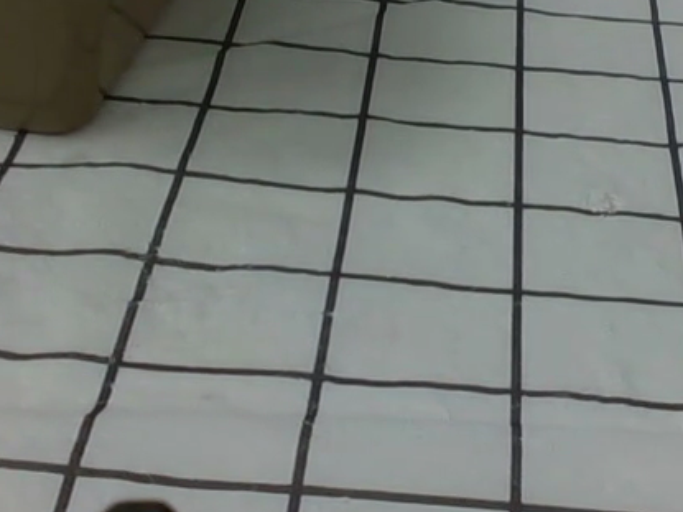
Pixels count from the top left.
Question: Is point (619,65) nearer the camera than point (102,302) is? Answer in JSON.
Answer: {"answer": false}

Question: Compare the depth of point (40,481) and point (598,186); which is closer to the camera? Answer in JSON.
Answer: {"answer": "point (40,481)"}

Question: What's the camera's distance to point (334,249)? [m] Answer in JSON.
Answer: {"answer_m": 0.403}

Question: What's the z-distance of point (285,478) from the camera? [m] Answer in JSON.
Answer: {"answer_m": 0.335}

